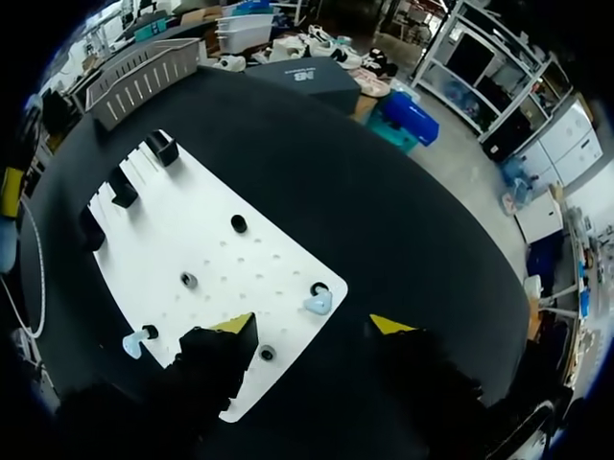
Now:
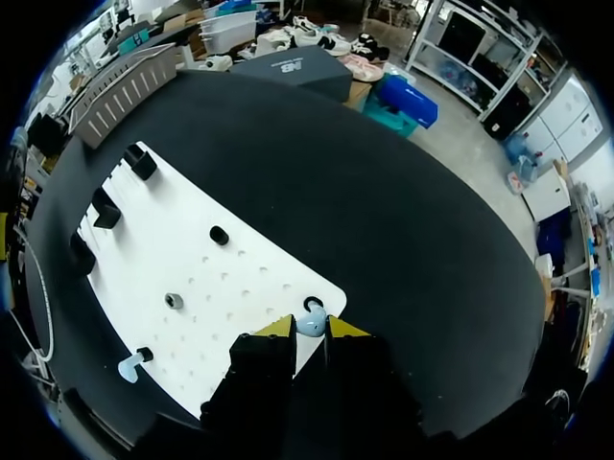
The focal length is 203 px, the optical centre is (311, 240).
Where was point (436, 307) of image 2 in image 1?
[424, 304]
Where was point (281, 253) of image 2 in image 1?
[293, 244]
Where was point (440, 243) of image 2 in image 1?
[430, 249]
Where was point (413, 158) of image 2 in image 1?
[412, 173]
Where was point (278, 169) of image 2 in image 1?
[293, 171]
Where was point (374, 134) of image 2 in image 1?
[379, 149]
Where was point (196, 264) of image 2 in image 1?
[213, 247]
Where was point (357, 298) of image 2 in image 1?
[357, 288]
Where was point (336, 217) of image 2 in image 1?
[341, 217]
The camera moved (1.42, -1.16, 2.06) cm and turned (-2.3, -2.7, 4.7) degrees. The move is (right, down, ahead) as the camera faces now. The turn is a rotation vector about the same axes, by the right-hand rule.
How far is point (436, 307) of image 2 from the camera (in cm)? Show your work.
Same point in image 1: (424, 304)
Lens distortion: too large to triangulate
Estimated depth ≈ 14.3 cm
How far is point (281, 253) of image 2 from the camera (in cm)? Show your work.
Same point in image 1: (293, 244)
Lens distortion: small
Corrected for the turn = (293, 244) rotated by (2.3, 2.7, -4.7) degrees = (303, 237)
Shift in x = 303 − 281 = 22 px
Pixels from centre = 303 − 311 = -8 px
Depth = (focal length × move right − pixels from centre × move ahead) / shift = (203 × 1.42 − (-8) × 2.06) / 22 = (288.26 − (-16.48)) / 22 = 304.74 / 22 = 13.9 cm
